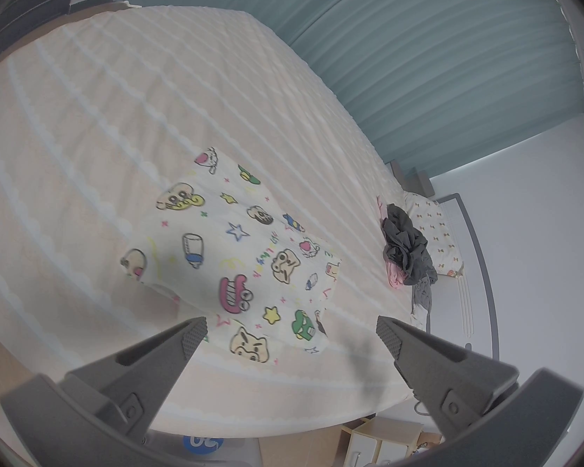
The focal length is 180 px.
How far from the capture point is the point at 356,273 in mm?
466

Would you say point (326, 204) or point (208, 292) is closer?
point (208, 292)

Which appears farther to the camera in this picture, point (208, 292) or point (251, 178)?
point (251, 178)

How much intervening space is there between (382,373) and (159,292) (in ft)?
2.060

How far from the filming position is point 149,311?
156 millimetres

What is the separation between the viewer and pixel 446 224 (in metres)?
1.164

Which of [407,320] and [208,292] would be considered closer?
[208,292]

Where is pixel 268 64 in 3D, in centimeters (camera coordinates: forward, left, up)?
(49.8, 8.3, 60.3)

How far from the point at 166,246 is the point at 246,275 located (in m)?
0.094

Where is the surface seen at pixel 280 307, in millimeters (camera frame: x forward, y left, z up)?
(218, 14, -93)

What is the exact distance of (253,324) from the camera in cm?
19.9

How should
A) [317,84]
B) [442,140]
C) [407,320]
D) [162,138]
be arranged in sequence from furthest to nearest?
[442,140] → [317,84] → [407,320] → [162,138]

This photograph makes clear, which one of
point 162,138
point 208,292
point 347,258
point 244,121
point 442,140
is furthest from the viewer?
point 442,140

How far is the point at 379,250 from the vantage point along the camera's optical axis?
2.080 feet

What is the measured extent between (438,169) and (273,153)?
6.136ft

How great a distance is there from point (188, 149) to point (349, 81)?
4.409 feet

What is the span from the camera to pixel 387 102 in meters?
1.069

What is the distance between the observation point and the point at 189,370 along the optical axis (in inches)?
6.41

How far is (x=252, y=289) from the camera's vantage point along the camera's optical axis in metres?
0.207

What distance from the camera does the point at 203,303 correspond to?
6.97 inches

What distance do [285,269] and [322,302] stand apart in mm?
109

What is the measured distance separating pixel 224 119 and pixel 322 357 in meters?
0.494

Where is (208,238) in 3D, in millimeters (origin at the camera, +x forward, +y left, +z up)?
(192, 92, -6)
